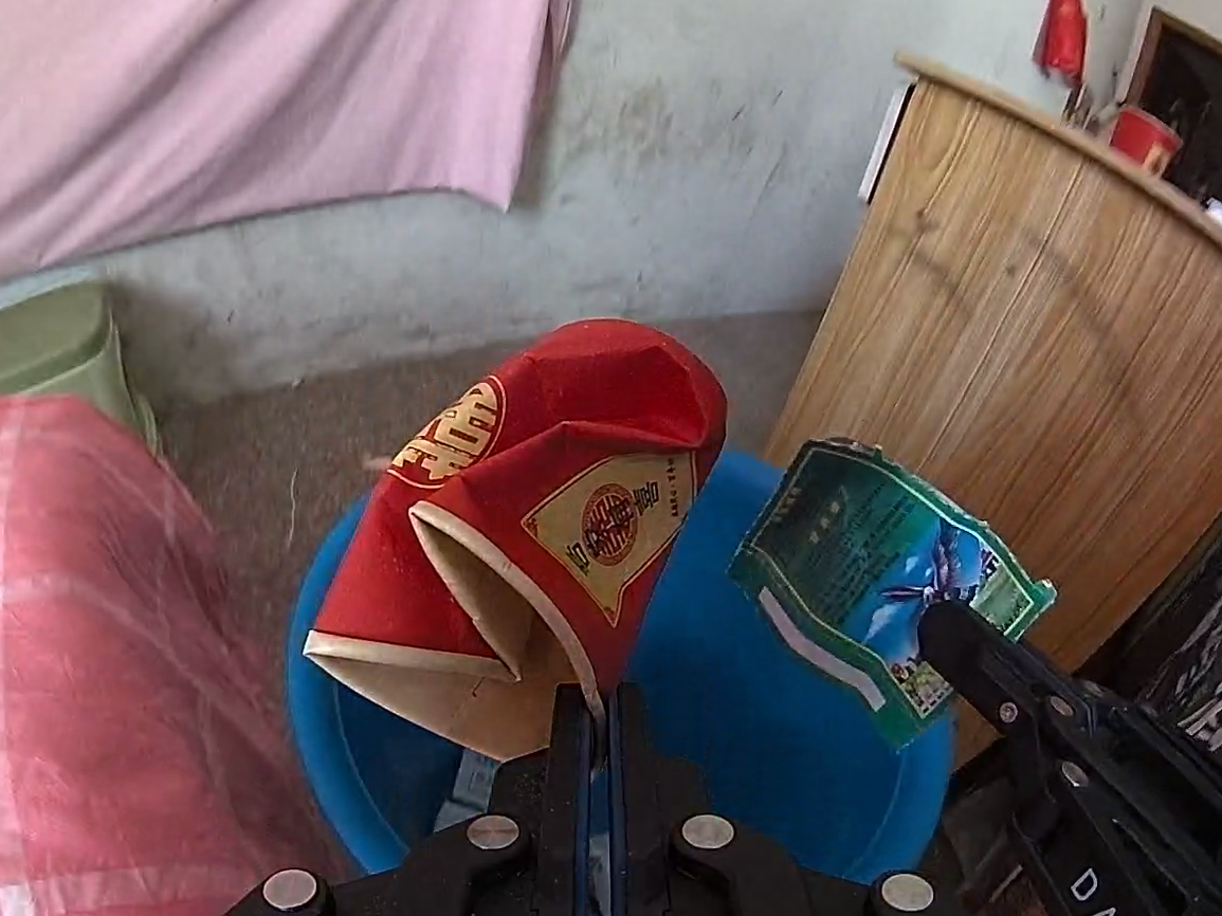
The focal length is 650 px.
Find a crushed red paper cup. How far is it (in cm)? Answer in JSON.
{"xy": [500, 566], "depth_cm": 9.5}
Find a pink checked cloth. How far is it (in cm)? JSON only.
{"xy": [48, 585], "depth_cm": 15.8}
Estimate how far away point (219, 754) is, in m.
0.193
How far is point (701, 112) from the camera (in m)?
1.082
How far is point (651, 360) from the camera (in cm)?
12.0
